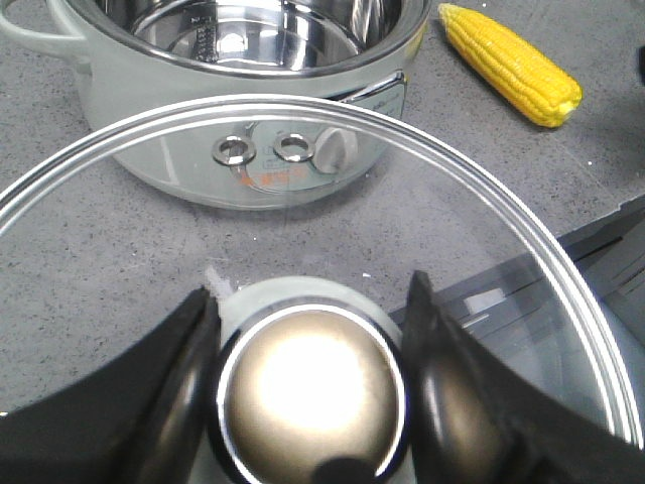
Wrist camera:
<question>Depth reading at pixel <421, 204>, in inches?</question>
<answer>15.8 inches</answer>
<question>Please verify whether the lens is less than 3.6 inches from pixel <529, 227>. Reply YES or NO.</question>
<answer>NO</answer>
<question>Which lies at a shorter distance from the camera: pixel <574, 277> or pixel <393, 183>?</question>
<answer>pixel <574, 277></answer>
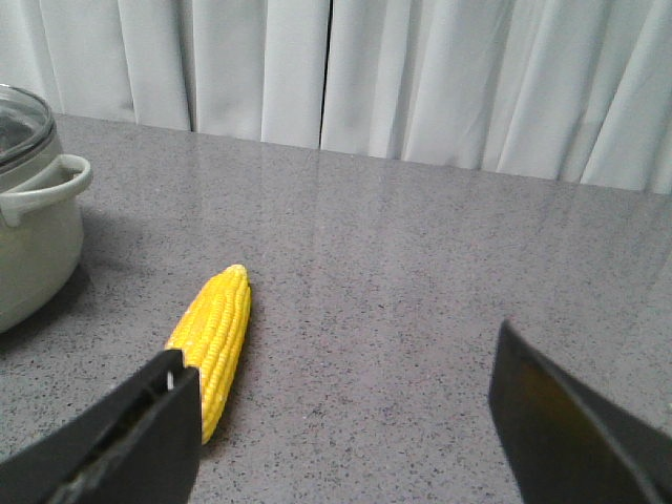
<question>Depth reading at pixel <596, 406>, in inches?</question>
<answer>3.3 inches</answer>
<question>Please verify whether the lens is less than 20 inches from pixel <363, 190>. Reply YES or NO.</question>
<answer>NO</answer>
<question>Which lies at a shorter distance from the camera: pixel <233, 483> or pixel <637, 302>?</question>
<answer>pixel <233, 483></answer>
